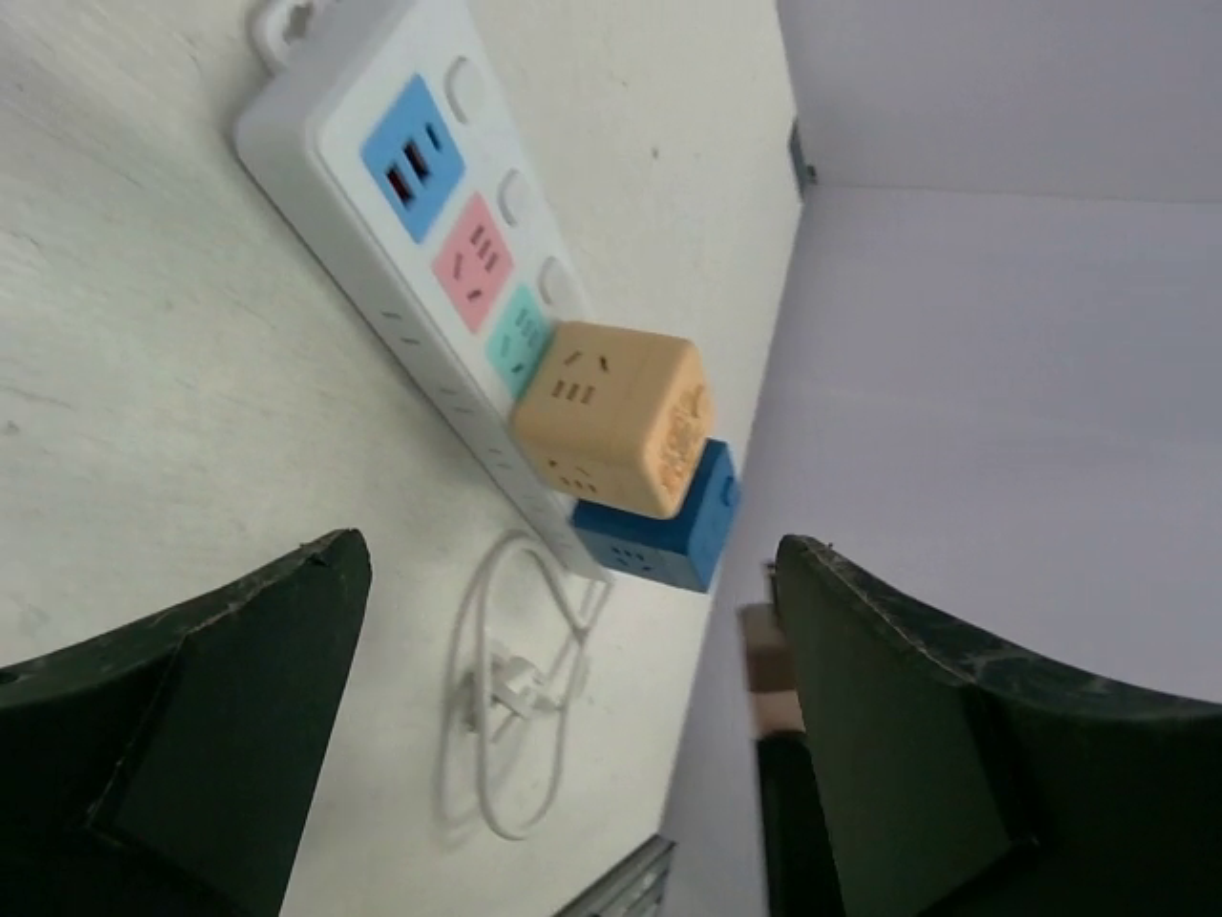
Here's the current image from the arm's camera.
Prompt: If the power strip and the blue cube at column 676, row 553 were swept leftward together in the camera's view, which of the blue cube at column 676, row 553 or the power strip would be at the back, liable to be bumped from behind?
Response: The blue cube

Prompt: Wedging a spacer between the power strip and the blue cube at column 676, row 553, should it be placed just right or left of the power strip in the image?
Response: Right

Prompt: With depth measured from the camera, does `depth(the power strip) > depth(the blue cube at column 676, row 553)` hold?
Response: No

